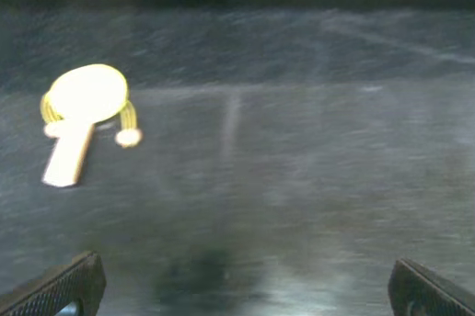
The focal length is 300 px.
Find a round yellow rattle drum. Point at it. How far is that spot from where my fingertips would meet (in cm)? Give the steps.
Where the fingertips would meet: at (247, 260), depth ≈ 9.9 cm
Round yellow rattle drum: at (86, 97), depth ≈ 23.3 cm
Forward = object depth − fingertip depth = 23.3 − 9.9 = 13.4 cm
Right of the fingertips ≈ -12.5 cm
Down from the fingertips ≈ -8.5 cm
Straight-line distance = √(forward² + right² + down²) = √(13.4² + (-12.5)² + (-8.5)²) = 20.2 cm
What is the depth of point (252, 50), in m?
0.28
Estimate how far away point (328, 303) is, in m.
0.22
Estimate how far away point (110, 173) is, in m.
0.23
